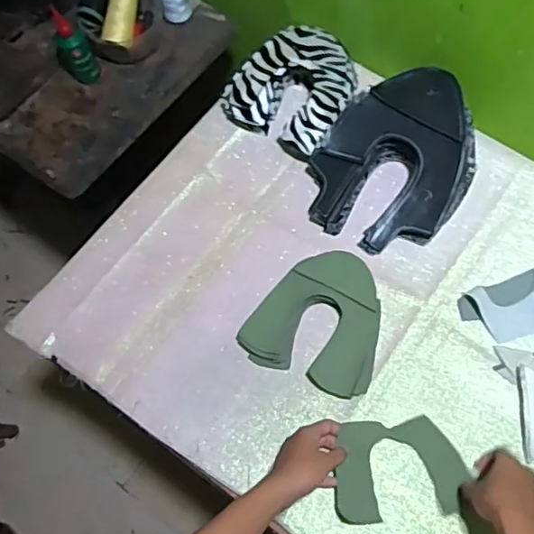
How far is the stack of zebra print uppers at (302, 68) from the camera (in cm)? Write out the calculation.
Edge pixels: (324, 30), (253, 132)
Actual span ≈ 17.6 cm
Span in the image = √((324 − 253)² + (132 − 30)²) = 124 px
Focal length ≈ 570 px
Depth = focal length × actual span / span in the image = 570 × 17.6 / 124 = 80.9 cm
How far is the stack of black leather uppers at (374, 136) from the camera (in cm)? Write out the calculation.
Edge pixels: (419, 68), (419, 244)
Actual span ≈ 23.3 cm
Span in the image = 244 − 68 = 176 px
Depth = focal length × actual span / span in the image = 570 × 23.3 / 176 = 75.5 cm
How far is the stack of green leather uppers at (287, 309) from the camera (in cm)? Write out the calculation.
Edge pixels: (338, 250), (339, 398)
Actual span ≈ 18.7 cm
Span in the image = √((339 − 338)² + (398 − 250)²) = 148 px
Depth = focal length × actual span / span in the image = 570 × 18.7 / 148 = 72.0 cm
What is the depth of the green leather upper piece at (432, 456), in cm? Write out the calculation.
Edge pixels: (336, 470), (468, 471)
Actual span ≈ 15.5 cm
Span in the image = √((468 − 336)² + (471 − 470)²) = 132 px
Depth = focal length × actual span / span in the image = 570 × 15.5 / 132 = 66.9 cm
